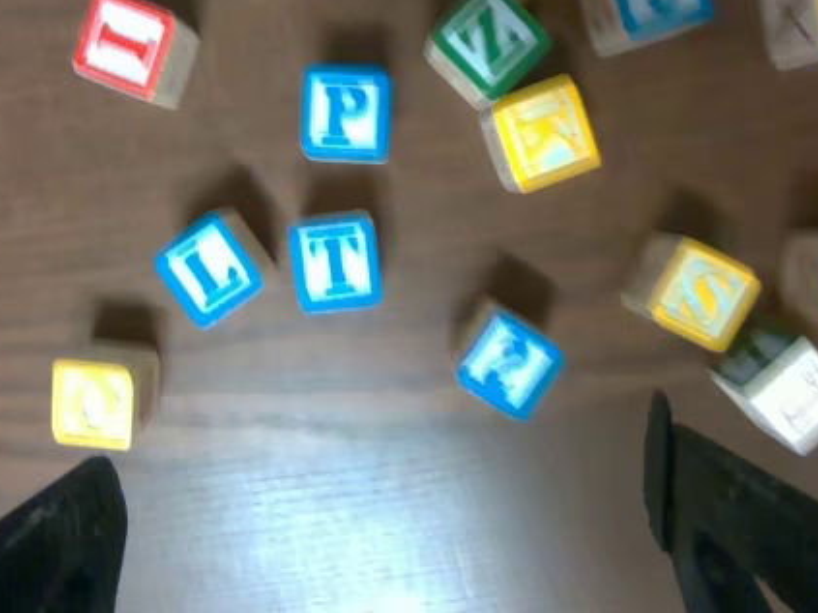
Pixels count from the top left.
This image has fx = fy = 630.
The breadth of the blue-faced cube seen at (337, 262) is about 3.0 cm.
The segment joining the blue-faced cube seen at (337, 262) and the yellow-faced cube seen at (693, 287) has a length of 12.8 cm.
